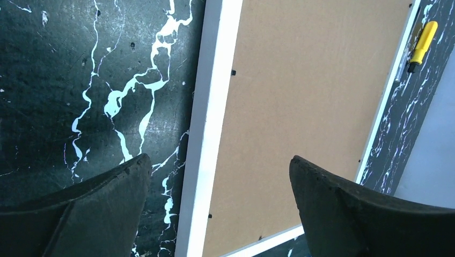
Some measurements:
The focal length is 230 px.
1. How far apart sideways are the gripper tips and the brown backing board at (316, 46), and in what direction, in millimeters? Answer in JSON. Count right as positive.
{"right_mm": 103}
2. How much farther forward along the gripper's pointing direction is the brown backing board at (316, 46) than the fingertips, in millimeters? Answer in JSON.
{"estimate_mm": 146}
